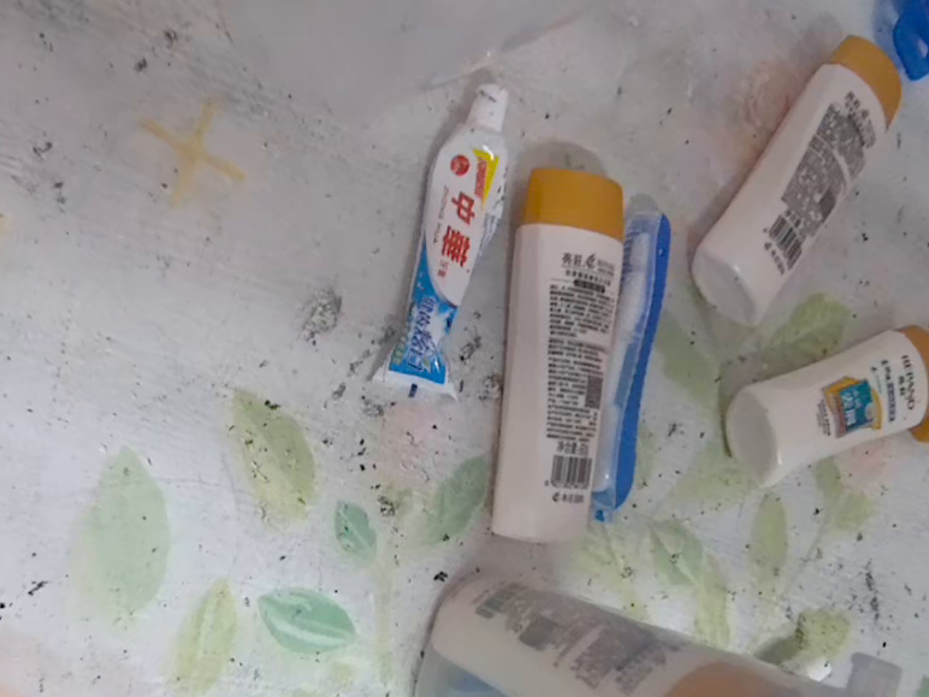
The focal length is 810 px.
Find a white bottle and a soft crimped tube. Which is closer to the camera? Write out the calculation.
White bottle: pixel (833, 131), depth ≈ 31.6 cm
Soft crimped tube: pixel (463, 206), depth ≈ 26.4 cm
Depths: 26.4 < 31.6
Closer: soft crimped tube
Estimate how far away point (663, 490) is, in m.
0.33
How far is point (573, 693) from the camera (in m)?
0.22
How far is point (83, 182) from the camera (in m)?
0.23
